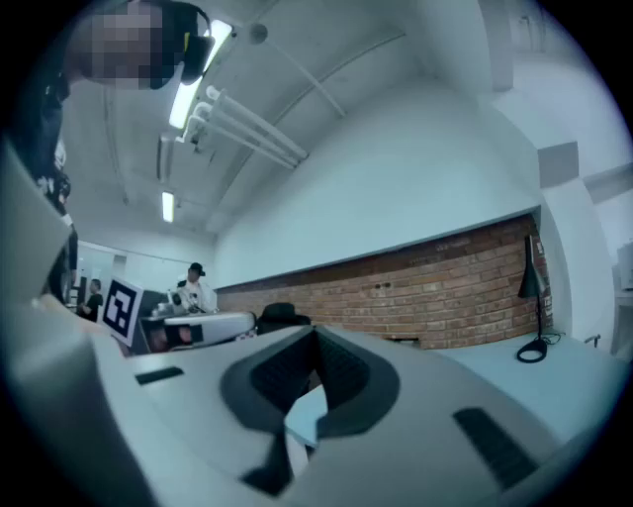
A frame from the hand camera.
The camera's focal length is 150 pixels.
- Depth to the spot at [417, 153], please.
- Roughly 0.79 m.
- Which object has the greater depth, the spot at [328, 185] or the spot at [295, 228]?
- The spot at [295, 228].
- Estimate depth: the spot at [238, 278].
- Roughly 2.24 m.
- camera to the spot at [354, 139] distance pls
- Roughly 1.18 m.
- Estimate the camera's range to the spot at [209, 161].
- Roughly 1.59 m.
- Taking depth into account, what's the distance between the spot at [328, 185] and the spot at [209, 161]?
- Roughly 1.76 m.
